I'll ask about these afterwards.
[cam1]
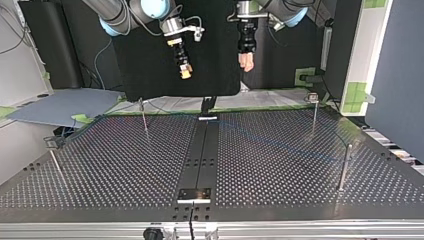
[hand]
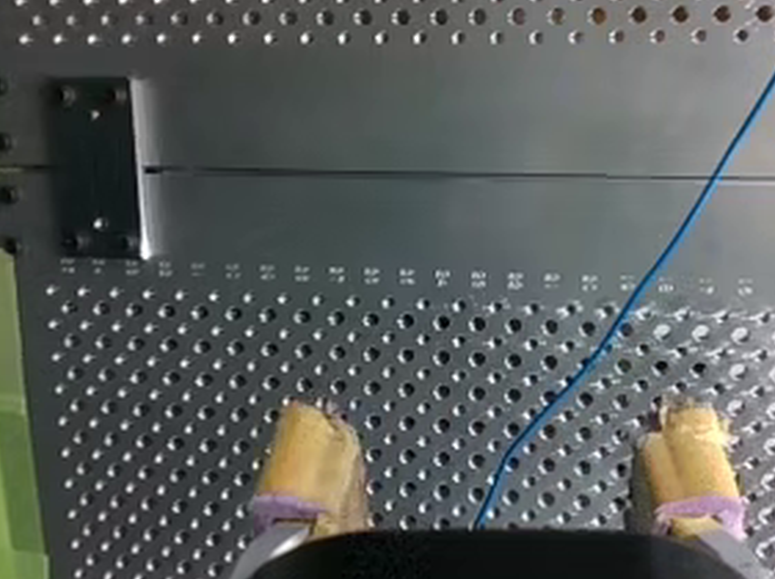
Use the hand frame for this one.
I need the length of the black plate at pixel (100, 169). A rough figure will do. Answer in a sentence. It's about 10 cm long.
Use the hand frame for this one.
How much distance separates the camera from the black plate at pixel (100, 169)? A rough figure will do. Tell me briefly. Around 46 cm.
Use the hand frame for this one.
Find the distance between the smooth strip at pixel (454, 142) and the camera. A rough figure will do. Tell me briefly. About 43 cm from the camera.
